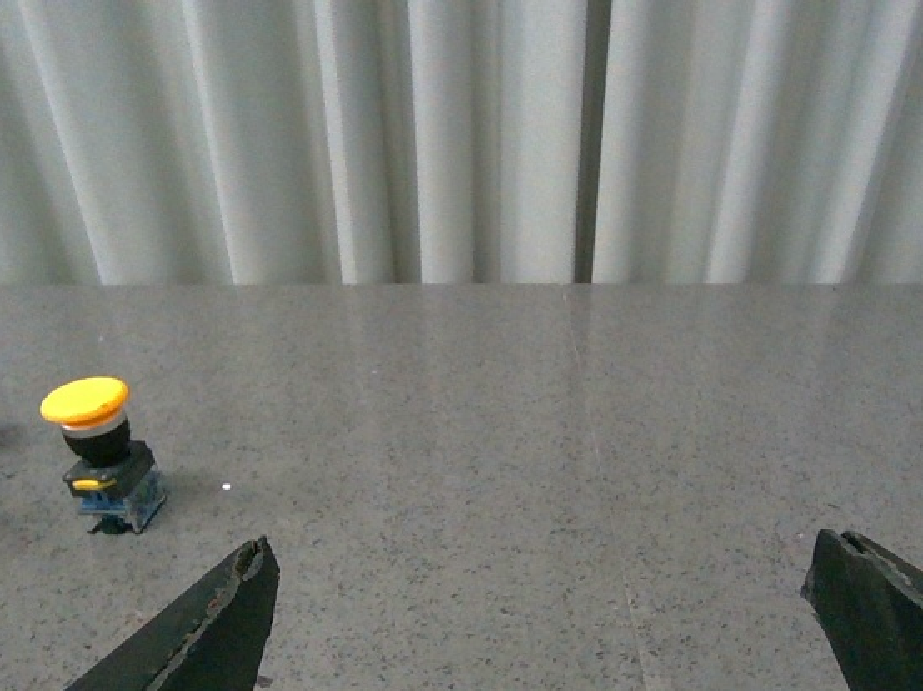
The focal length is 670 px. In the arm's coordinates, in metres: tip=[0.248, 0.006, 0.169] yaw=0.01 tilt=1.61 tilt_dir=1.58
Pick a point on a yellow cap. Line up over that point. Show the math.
Yellow cap: pixel (90, 400)
Going straight down, the gripper lands: below the image
Error right in the image ≈ -0.191 m
Error up in the image ≈ 0.201 m
Image right, in the arm's axes = (cos(yaw), sin(yaw)) = (cos(0.01), sin(0.01)) = (1.000, 0.010)
Image up, in the arm's axes = (-sin(yaw), cos(yaw)) = (-0.010, 1.000)
Move = error right · image right + error up · image up = -0.191 · (1.000, 0.010) + 0.201 · (-0.010, 1.000) = (-0.193, 0.199) m
New position = tip + move = (0.248, 0.006) + (-0.193, 0.199) = (0.055, 0.205) m
Length of the move = √((-0.193)² + 0.199²) = 0.277 m
Lined up before the move (within 0.02 m)? 0.277 ≥ 0.02, so no
